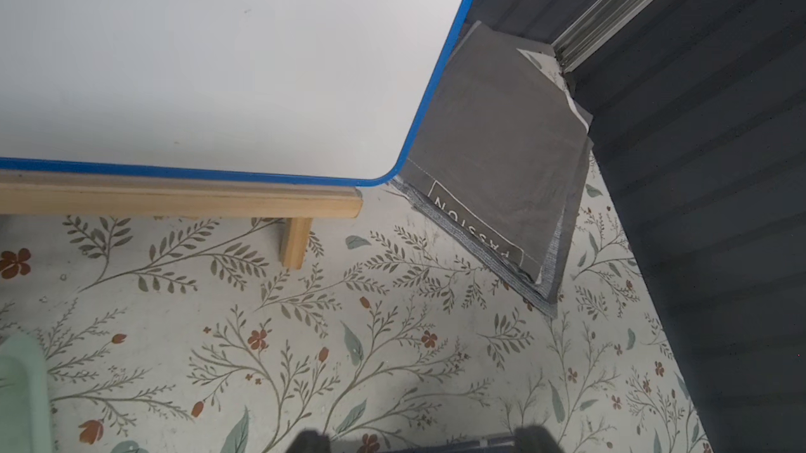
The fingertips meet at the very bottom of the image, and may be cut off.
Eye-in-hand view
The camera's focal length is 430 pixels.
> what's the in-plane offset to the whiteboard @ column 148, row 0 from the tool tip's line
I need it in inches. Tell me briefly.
About 4.2 inches left and 3.2 inches up.
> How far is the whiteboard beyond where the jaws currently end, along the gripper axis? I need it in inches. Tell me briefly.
4.9 inches forward.
